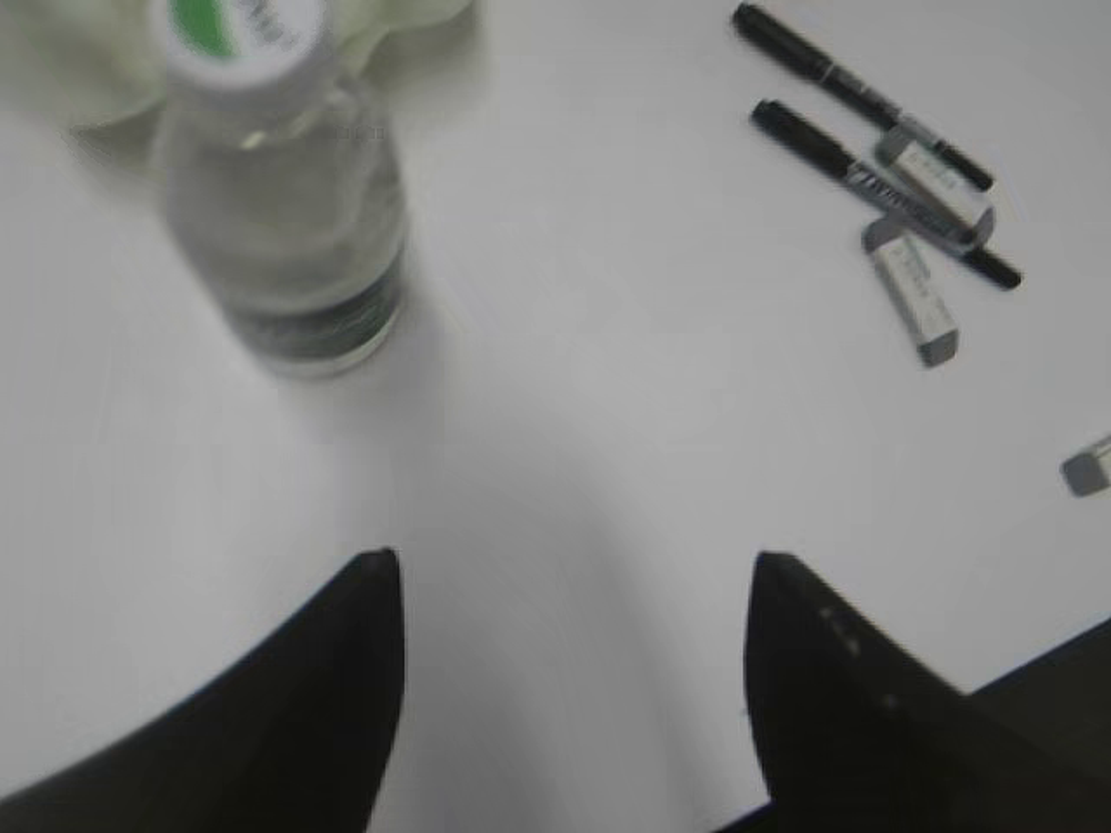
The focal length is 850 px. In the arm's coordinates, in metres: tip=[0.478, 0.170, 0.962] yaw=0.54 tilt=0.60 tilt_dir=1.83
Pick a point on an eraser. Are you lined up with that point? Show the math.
Eraser: at (905, 273)
Going straight down, the gripper lands at: (461, 581)
Offset right in the picture ~ 0.179 m
Offset up in the picture ~ 0.126 m
Picture right, in the arm's axes = (cos(yaw), sin(yaw)) = (cos(0.54), sin(0.54)) = (0.858, 0.514)
Picture up, in the arm's axes = (-sin(yaw), cos(yaw)) = (-0.514, 0.858)
Move = offset right * picture right + offset up * picture up = 0.179 * (0.858, 0.514) + 0.126 * (-0.514, 0.858) = (0.089, 0.200) m
Goal = tip + move = (0.478, 0.170) + (0.089, 0.200) = (0.567, 0.370) m
Length of the move = sqrt(0.089**2 + 0.200**2) = 0.219 m
Lined up (within 0.02 m)? 0.219 >= 0.02, so no
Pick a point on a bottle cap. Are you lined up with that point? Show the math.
Bottle cap: at (252, 61)
Going straight down, the gripper lands at: (461, 581)
Offset right in the picture ~ -0.054 m
Offset up in the picture ~ 0.093 m
Picture right, in the arm's axes = (cos(yaw), sin(yaw)) = (cos(0.54), sin(0.54)) = (0.858, 0.514)
Picture up, in the arm's axes = (-sin(yaw), cos(yaw)) = (-0.514, 0.858)
Move = offset right * picture right + offset up * picture up = -0.054 * (0.858, 0.514) + 0.093 * (-0.514, 0.858) = (-0.094, 0.052) m
Goal = tip + move = (0.478, 0.170) + (-0.094, 0.052) = (0.384, 0.222) m
Length of the move = sqrt((-0.094)**2 + 0.052**2) = 0.107 m
Lined up (within 0.02 m)? 0.107 >= 0.02, so no
